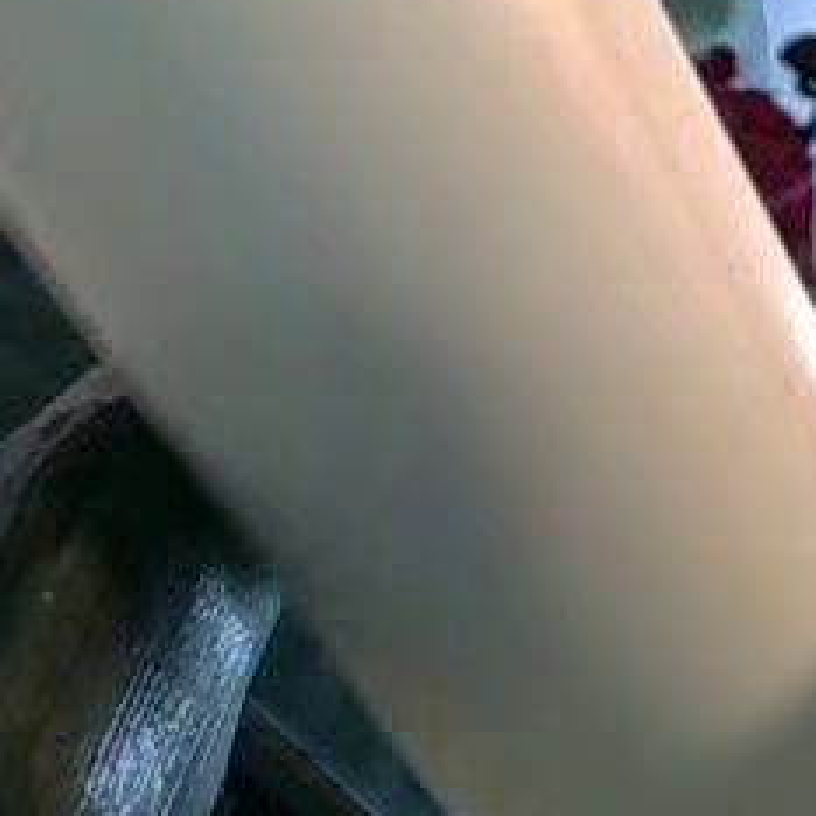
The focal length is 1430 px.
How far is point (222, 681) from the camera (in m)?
0.075
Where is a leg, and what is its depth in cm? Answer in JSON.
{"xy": [302, 120], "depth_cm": 6.1}
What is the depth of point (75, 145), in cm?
6.2
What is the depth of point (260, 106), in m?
0.060
